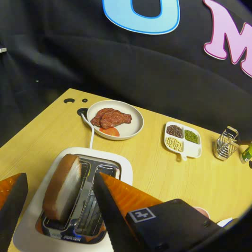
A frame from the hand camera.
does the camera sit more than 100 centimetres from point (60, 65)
no
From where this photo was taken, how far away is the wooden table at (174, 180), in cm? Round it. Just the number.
41
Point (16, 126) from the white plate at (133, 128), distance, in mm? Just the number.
643
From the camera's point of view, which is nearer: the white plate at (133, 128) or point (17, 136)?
point (17, 136)
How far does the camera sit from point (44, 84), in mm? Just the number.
696
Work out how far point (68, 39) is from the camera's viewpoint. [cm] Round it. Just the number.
52
